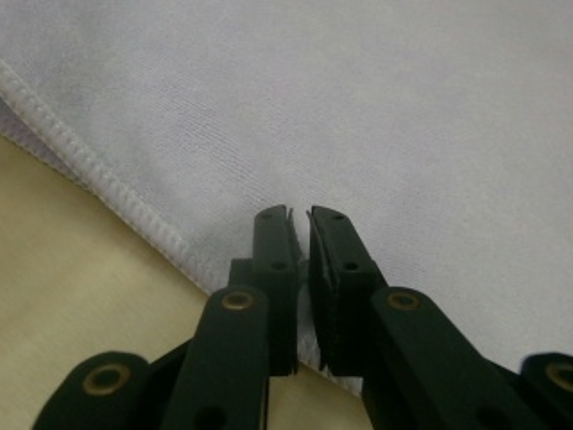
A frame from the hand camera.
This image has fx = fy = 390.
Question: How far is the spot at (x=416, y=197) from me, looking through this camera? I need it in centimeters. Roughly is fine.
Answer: 17 centimeters.

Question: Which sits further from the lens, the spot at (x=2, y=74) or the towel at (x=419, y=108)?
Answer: The towel at (x=419, y=108).

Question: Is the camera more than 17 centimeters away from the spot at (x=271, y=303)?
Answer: No.

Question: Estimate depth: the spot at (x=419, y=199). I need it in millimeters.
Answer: 168 millimeters.

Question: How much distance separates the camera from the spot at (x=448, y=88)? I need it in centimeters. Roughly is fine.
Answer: 21 centimeters.

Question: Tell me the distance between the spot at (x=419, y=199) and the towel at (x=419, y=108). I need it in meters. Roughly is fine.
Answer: 0.05 meters.

